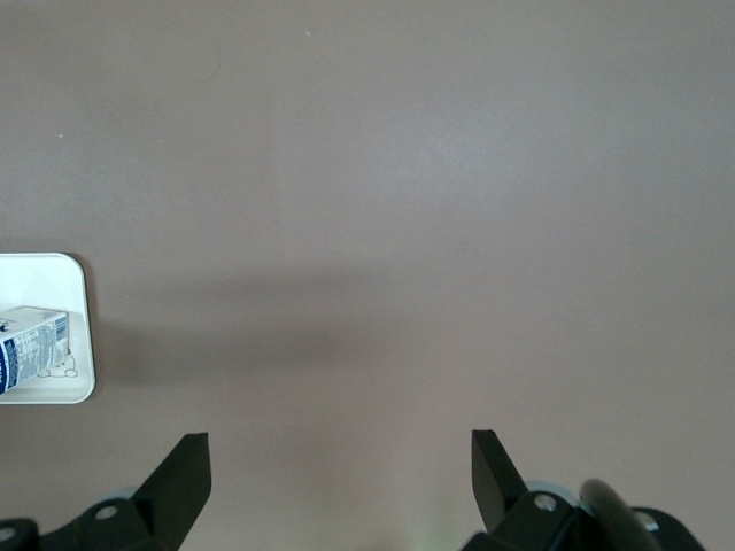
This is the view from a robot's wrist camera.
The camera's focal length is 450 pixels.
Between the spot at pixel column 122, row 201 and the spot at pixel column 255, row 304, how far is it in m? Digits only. 0.229
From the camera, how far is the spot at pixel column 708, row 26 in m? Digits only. 0.553
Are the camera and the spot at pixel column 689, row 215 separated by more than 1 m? No
